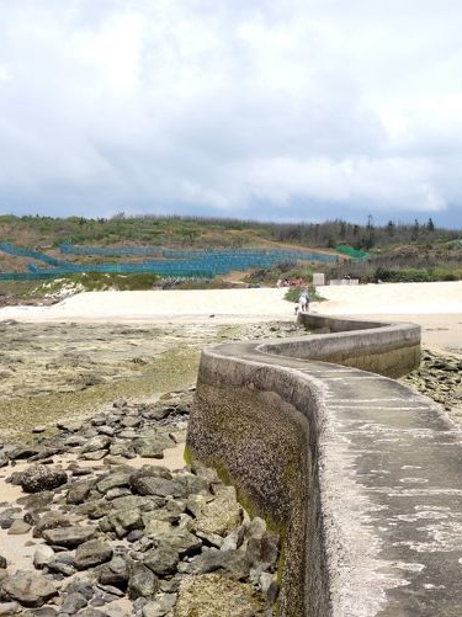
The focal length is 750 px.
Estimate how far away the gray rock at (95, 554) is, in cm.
634.0
